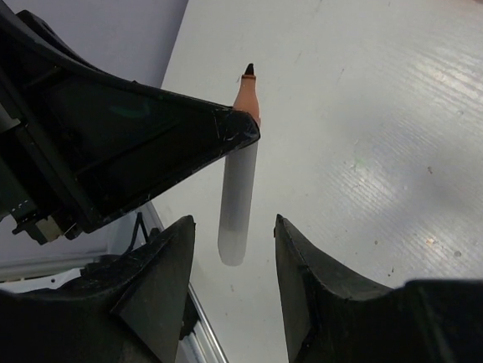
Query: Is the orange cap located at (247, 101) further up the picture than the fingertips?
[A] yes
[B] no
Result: A
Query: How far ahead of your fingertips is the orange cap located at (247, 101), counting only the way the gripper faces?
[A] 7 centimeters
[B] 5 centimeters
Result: B
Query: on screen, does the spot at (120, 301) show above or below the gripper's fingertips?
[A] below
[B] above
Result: A
